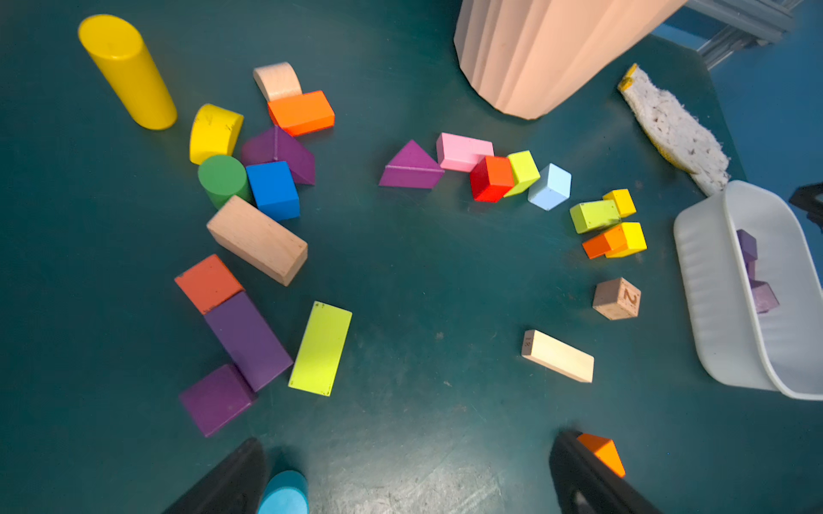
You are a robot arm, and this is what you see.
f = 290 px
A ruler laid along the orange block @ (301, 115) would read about 5.1cm.
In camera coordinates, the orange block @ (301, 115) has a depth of 24.6cm.
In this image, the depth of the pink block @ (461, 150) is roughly 29.0cm.
